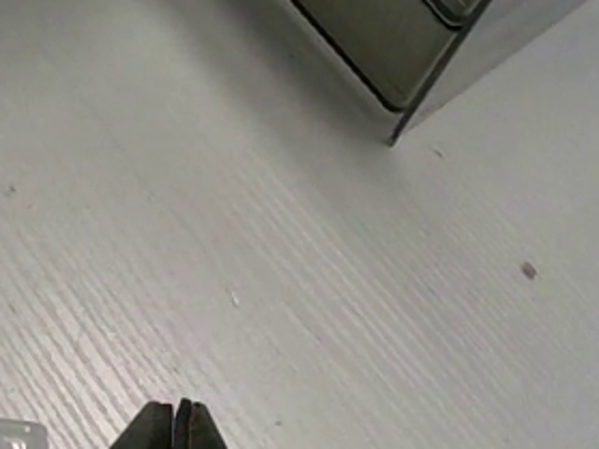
Camera distance of the surface at <559, 392>? Use cm.
=> ~29.9 centimeters
How far back from the lens is the surface at <430, 224>? Use cm.
=> ~31.6 centimeters
So how far is the surface at <559, 392> from the surface at <97, 435>? Use cm.
=> ~16.0 centimeters
Depth-wise, the surface at <97, 435> or the surface at <582, 353>: which comes first?
=> The surface at <97, 435>
I need the actual distance from the surface at <222, 91> to the surface at <430, 224>, not the on-screen one. Use cm.
=> ~9.1 centimeters
